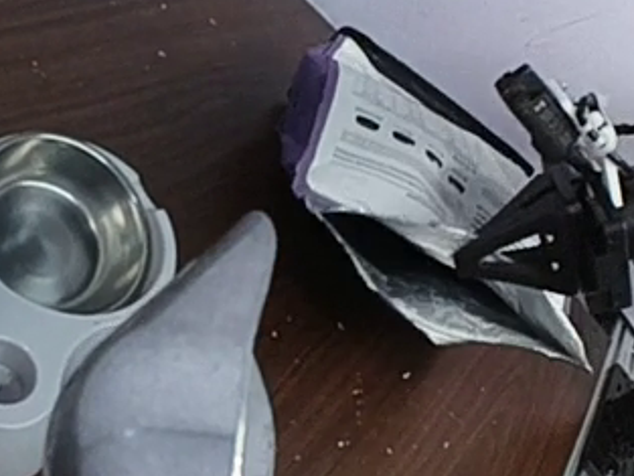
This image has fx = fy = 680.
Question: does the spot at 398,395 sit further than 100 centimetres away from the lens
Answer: no

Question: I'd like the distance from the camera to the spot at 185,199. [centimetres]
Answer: 50.6 centimetres

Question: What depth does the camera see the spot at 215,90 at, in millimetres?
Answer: 620 millimetres

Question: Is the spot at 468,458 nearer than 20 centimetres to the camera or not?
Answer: no

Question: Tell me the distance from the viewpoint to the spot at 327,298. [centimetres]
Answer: 53.4 centimetres

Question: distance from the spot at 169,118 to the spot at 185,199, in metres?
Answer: 0.089 metres

